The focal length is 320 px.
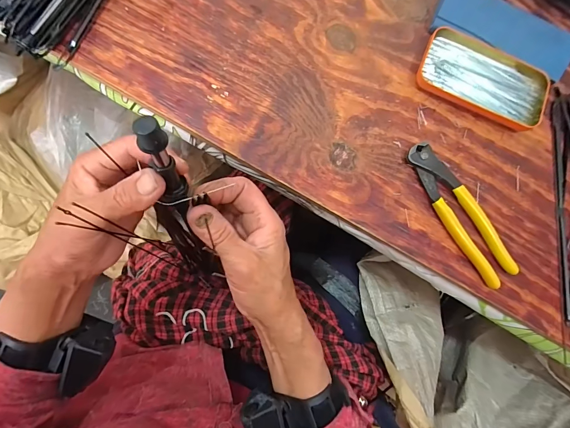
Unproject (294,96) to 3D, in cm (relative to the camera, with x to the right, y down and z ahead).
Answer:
(1.0, -12.5, 34.7)

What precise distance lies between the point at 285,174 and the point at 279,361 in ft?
0.59

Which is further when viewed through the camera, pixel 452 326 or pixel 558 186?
pixel 452 326

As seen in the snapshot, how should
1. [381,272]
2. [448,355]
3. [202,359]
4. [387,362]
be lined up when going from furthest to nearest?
1. [448,355]
2. [381,272]
3. [387,362]
4. [202,359]

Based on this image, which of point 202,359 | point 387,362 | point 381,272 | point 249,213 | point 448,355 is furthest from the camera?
point 448,355

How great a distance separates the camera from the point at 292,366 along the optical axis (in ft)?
0.95

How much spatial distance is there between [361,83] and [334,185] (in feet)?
0.39

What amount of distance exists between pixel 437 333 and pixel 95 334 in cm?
45.0

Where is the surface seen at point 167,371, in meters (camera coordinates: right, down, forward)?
(-0.142, 0.189, 0.390)

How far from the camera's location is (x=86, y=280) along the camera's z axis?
0.27 m

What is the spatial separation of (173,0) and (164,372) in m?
0.42

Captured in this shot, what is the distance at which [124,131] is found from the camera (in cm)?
58.7

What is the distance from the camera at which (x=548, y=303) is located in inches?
13.55

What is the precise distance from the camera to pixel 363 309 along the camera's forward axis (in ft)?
1.68

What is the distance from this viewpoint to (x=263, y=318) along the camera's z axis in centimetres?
27.0

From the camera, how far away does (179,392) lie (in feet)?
1.17

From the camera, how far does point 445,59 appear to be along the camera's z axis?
36.3 cm

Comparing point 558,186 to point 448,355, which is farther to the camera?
point 448,355

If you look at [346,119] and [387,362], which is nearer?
[346,119]

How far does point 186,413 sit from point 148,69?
0.34 metres

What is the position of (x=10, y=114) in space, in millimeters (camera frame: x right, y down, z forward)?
(-719, -259, 850)

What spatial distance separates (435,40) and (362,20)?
85 mm

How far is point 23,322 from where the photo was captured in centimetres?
26.1
